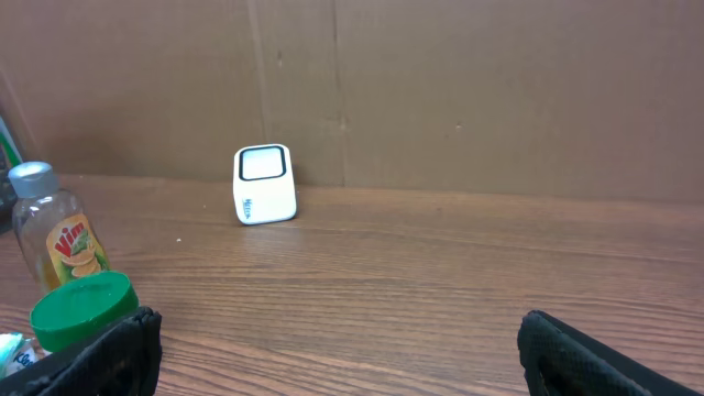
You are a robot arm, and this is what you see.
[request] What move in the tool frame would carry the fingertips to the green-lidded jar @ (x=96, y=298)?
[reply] 7.7in left, 4.5in down, 5.6in forward
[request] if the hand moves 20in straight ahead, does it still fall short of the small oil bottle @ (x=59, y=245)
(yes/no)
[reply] No
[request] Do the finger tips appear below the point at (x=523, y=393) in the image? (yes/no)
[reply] No
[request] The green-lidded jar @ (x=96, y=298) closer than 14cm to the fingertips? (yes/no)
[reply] No
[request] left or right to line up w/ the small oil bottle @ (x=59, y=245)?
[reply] Left
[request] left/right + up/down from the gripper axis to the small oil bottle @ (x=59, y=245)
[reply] 10.8in left, 4.3in down
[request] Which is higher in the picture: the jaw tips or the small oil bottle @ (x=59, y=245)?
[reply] The small oil bottle @ (x=59, y=245)
